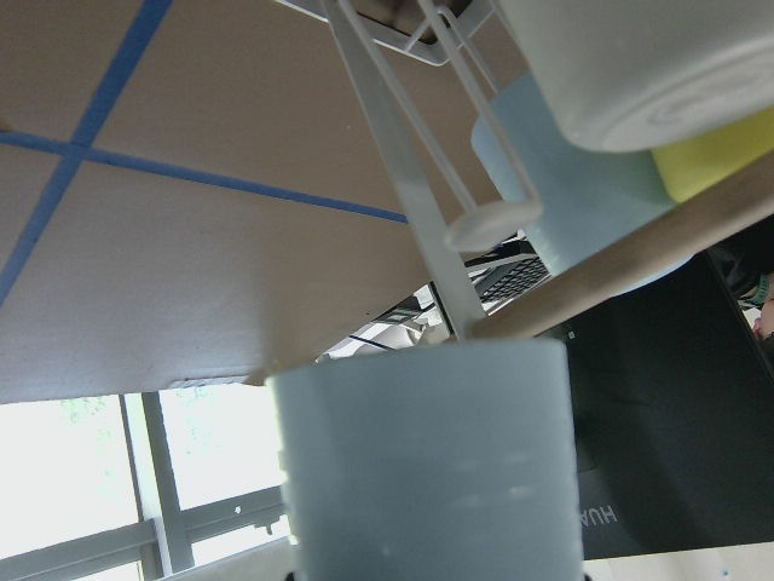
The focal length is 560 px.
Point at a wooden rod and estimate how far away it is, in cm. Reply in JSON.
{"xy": [740, 200], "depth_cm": 13.7}
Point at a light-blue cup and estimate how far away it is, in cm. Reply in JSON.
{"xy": [598, 196], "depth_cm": 20.8}
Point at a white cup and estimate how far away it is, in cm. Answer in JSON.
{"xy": [646, 73], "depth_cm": 9.6}
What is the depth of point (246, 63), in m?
0.269
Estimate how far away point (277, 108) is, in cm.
30.4
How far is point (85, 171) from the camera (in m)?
0.300
